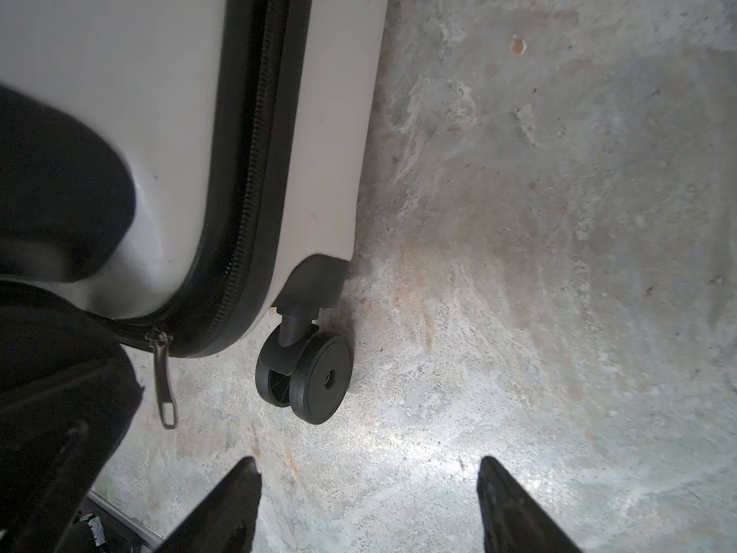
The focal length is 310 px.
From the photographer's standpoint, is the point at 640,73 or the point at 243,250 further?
the point at 640,73

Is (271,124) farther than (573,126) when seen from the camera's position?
No

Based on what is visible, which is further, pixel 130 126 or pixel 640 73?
pixel 640 73

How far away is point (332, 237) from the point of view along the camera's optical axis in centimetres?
17.5

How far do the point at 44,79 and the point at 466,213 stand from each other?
0.604 feet

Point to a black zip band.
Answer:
(250, 167)

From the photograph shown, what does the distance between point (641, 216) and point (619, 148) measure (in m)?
0.034

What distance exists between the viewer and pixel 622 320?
157mm

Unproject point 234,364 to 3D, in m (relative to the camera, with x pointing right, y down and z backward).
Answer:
(-0.131, 0.081, -0.293)

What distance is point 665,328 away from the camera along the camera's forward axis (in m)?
0.150

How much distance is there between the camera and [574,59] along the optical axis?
17.4cm

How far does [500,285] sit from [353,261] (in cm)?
10.3

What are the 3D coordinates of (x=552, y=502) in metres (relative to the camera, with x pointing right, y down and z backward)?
(0.102, 0.117, -0.166)

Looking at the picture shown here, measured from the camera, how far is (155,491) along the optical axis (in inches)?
13.97

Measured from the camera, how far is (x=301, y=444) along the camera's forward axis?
25.1 cm

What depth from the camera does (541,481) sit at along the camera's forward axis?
16.9cm

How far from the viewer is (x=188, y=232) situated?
10.8cm

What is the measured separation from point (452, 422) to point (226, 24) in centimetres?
21.1
